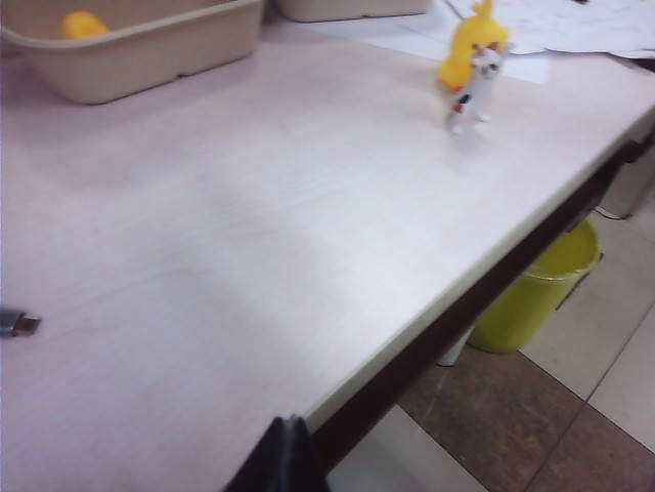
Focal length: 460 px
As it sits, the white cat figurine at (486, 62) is five centimetres tall.
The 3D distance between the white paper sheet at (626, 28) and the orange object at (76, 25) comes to forty-seven centimetres.
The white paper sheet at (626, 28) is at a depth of forty-four centimetres.
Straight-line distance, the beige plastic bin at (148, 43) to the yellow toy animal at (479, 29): twenty-two centimetres.
